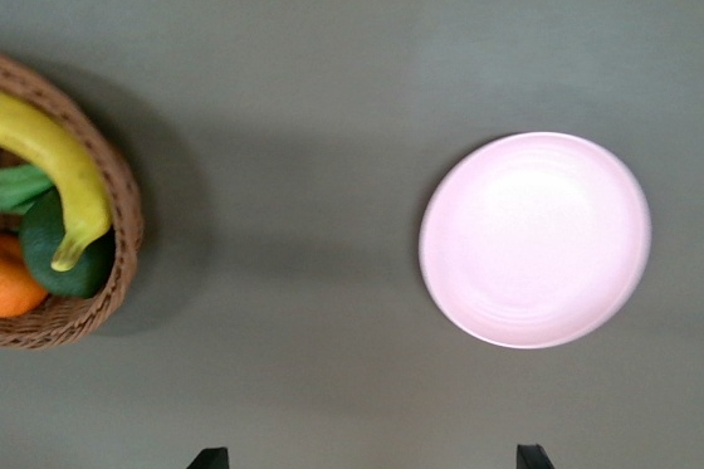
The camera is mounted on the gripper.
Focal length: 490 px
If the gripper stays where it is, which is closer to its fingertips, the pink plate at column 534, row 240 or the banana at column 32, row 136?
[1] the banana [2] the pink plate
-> [2] the pink plate
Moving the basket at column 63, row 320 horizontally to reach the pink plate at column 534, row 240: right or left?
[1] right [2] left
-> [1] right
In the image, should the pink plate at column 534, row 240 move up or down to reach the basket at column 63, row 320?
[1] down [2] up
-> [1] down
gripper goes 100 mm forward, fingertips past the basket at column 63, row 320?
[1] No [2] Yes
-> [1] No
